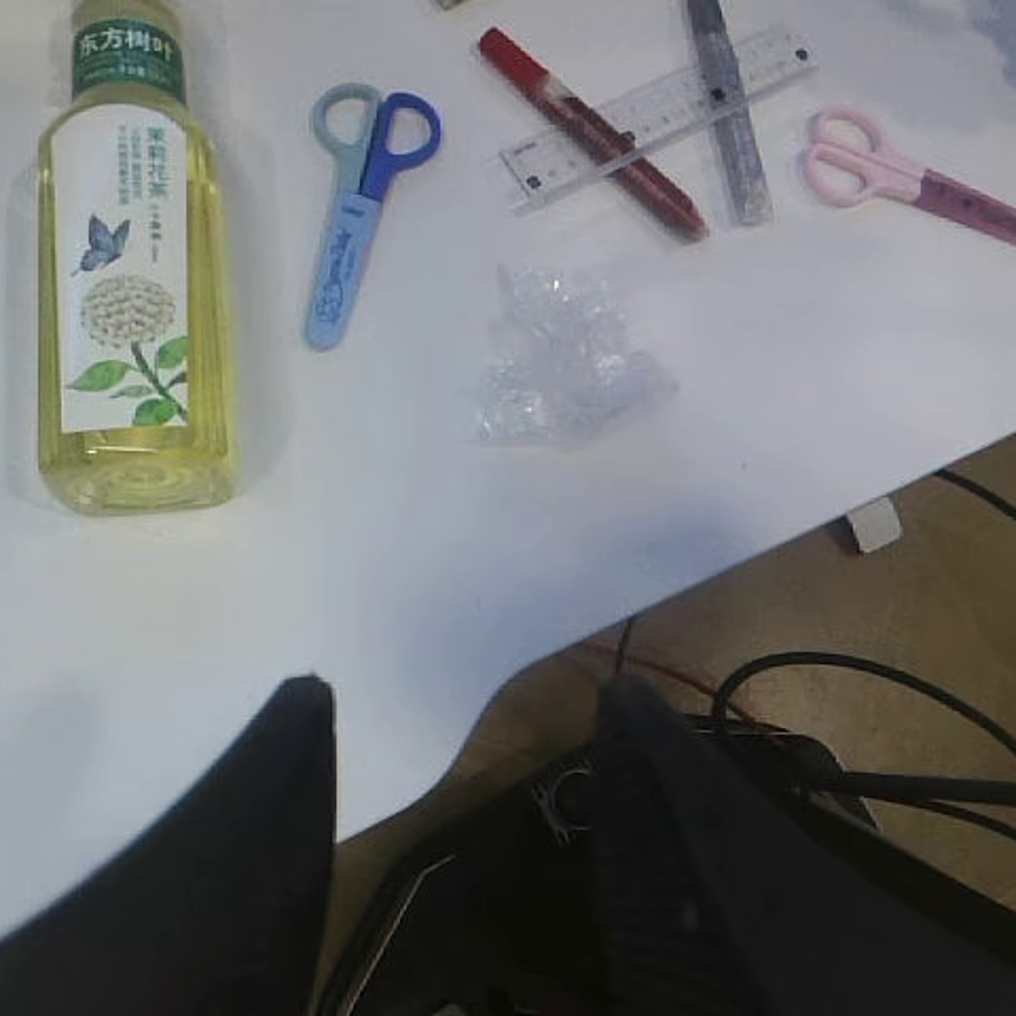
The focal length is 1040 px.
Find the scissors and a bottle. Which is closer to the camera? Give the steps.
Scissors: at (885, 170), depth ≈ 47.4 cm
Bottle: at (134, 343), depth ≈ 32.9 cm
Comparison: 32.9 < 47.4
Closer to the camera: bottle
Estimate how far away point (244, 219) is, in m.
0.421
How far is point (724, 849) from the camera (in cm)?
8.2
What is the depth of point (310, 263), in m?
0.419
